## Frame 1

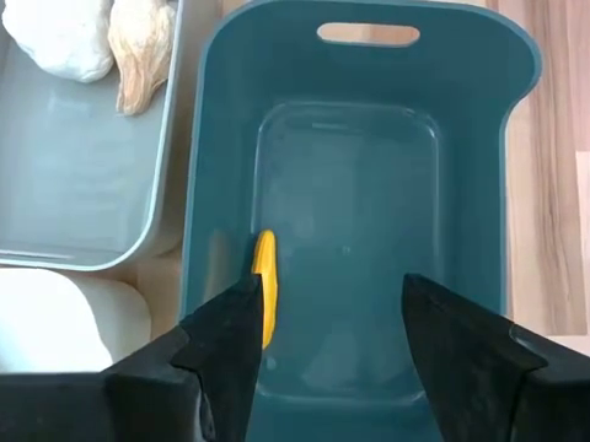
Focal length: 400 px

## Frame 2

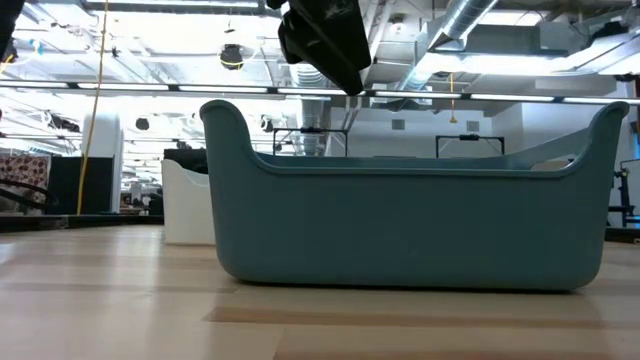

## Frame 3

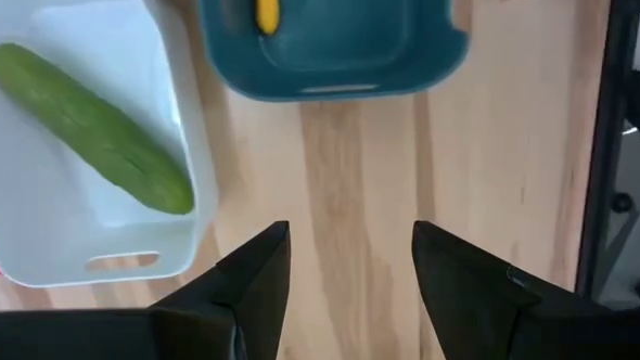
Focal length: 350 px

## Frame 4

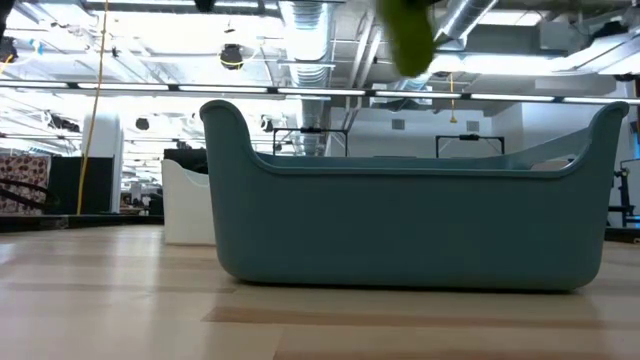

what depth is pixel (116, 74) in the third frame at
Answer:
Around 26.8 centimeters.
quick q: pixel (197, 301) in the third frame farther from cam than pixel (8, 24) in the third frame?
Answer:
no
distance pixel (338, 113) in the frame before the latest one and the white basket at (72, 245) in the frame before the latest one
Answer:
Just about 23.7 centimeters.
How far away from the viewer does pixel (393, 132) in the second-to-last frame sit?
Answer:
27.9 centimeters or so.
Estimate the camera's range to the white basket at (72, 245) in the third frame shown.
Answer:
About 27.7 centimeters.
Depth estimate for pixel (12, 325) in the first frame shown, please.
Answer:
Roughly 22.3 centimeters.
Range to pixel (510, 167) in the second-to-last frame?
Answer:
Approximately 28.6 centimeters.
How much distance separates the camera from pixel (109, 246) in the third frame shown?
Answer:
I'd say 27.9 centimeters.
